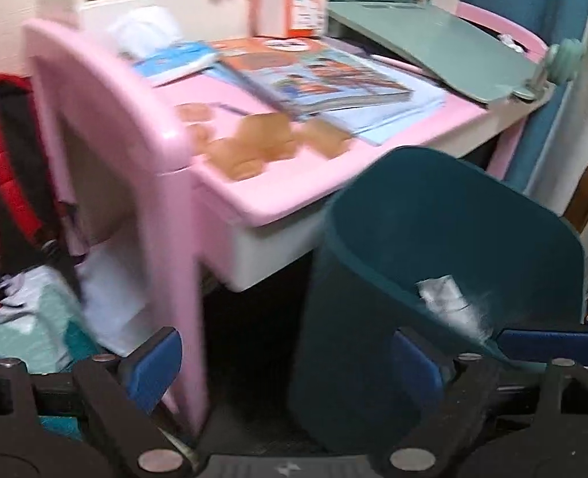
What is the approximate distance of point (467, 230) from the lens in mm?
452

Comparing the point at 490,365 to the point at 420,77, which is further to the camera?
the point at 420,77

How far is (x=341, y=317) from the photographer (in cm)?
32.2

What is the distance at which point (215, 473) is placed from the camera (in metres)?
0.057

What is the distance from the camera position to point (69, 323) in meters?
0.619

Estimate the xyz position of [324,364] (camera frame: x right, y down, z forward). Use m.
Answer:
(0.028, 0.113, 0.374)

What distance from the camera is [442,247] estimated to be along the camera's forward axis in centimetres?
47.7

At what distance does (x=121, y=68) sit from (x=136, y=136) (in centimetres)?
7.8

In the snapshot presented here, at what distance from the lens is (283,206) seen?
0.329 metres

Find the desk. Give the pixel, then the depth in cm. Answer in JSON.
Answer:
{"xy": [292, 188], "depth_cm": 34.1}

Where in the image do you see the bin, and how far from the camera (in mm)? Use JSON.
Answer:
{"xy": [435, 263], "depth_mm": 491}

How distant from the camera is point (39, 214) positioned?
638 mm

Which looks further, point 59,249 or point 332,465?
point 59,249

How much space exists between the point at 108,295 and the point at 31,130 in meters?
0.354

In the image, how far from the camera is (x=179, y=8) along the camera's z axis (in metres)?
0.534

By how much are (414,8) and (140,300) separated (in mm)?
879

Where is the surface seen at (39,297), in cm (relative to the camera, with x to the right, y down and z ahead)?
(-43.8, 10.3, 64.2)

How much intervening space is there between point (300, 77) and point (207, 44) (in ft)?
0.472

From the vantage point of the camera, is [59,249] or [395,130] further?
[59,249]
